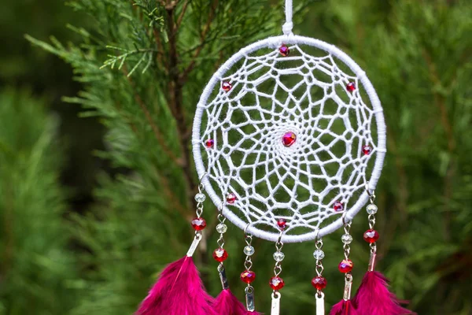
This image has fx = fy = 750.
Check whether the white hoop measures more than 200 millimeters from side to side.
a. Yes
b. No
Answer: b.
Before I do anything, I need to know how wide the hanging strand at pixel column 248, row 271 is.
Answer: 8 millimeters
